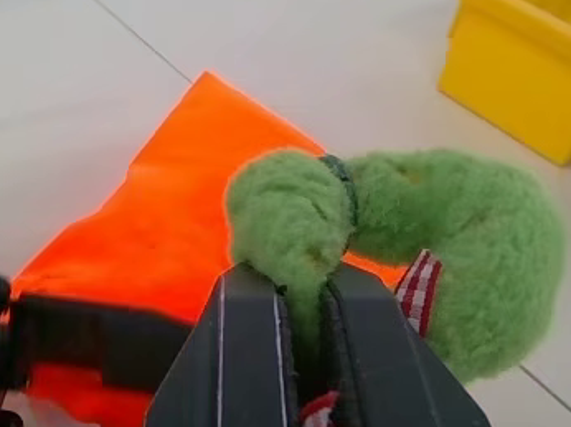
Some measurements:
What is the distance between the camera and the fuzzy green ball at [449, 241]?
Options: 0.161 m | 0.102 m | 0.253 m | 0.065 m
0.102 m
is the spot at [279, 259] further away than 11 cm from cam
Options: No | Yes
No
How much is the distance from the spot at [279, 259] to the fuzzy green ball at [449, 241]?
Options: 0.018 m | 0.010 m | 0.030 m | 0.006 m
0.030 m
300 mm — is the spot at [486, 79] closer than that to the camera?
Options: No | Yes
No
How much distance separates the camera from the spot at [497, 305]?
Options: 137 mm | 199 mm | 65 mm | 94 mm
94 mm
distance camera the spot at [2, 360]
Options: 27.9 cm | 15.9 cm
15.9 cm
